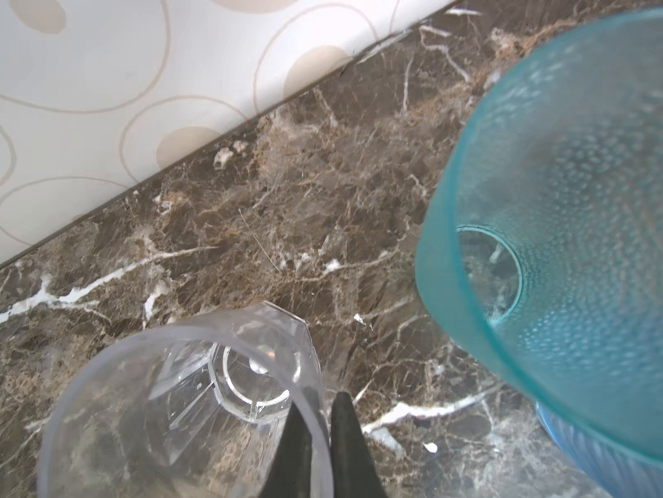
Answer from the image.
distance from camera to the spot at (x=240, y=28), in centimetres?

It's 16.2 centimetres away.

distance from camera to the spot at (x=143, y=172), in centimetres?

It's 21.5 centimetres away.

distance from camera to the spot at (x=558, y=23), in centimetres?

It's 17.9 centimetres away.

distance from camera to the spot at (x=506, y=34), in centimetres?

It's 18.3 centimetres away.

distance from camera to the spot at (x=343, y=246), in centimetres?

It's 17.6 centimetres away.

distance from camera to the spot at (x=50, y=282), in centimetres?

It's 20.5 centimetres away.

